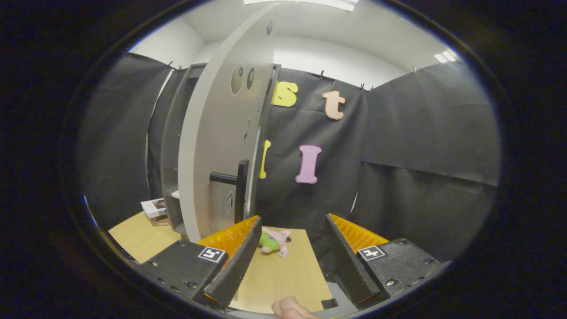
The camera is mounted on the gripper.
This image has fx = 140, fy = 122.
(1) What's the distance from my viewpoint to the grey shoe cabinet at [175, 146]? (in mm)
Solution: The grey shoe cabinet at [175, 146] sits about 460 mm away.
(2) When you look at this picture and think about how far things are from the camera, which would you say is nearer, pixel [178, 110] or pixel [265, 168]?
Solution: It's pixel [178, 110].
(3) Estimate depth: pixel [384, 116]. (in mm)
Solution: 787 mm, roughly.
(4) camera to pixel [360, 152] distance pls
(in mm)
Solution: Roughly 999 mm.
(5) the depth at pixel [294, 221]? (in mm)
Solution: The depth is 1044 mm.
